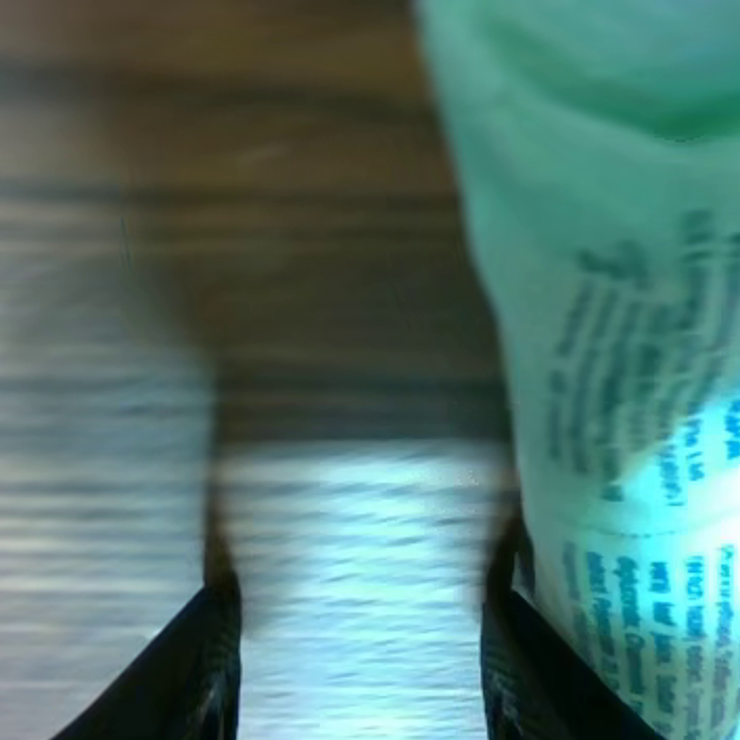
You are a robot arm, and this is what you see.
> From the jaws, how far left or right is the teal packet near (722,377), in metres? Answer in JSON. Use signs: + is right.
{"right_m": 0.038}
